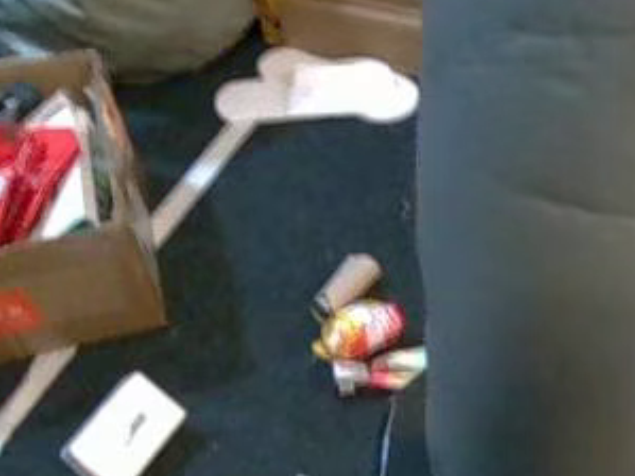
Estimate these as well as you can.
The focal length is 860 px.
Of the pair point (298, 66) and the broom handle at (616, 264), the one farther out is point (298, 66).
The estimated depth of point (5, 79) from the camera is 111.5 centimeters.
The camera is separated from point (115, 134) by 103.6 centimeters.
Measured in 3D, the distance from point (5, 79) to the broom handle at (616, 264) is 114.9 centimeters.
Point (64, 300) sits 98.9 centimeters from the camera.
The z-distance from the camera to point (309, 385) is 97.5 centimeters.
